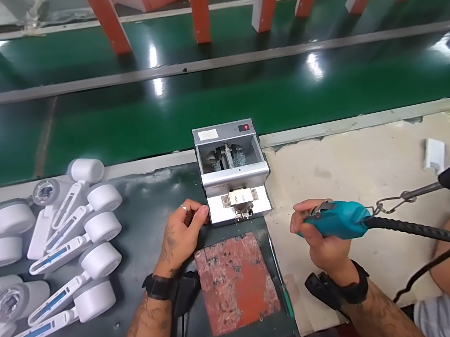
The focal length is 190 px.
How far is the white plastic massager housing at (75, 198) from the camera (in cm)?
44.9
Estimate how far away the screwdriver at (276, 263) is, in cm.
40.3
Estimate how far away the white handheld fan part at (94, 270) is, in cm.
38.4
